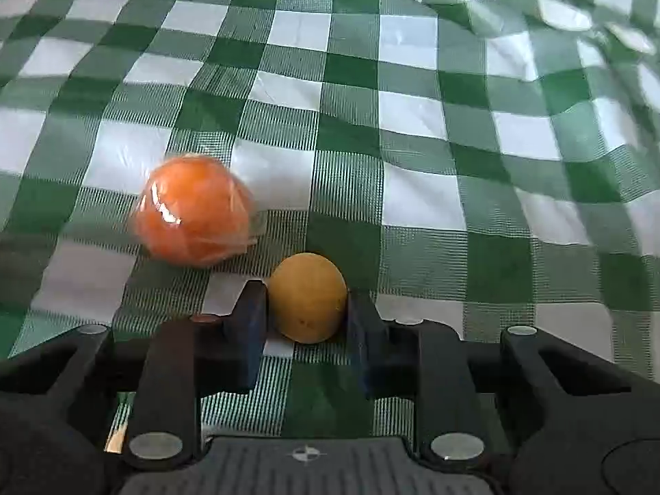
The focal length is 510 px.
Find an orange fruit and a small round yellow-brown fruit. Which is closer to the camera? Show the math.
Orange fruit: at (194, 211), depth ≈ 15.2 cm
Small round yellow-brown fruit: at (308, 292), depth ≈ 13.0 cm
Compare the depths: 13.0 < 15.2
Answer: small round yellow-brown fruit
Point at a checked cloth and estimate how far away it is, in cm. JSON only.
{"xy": [505, 4], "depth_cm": 28.6}
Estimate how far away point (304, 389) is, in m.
0.142
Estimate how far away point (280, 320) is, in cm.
13.5
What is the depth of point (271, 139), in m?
0.206
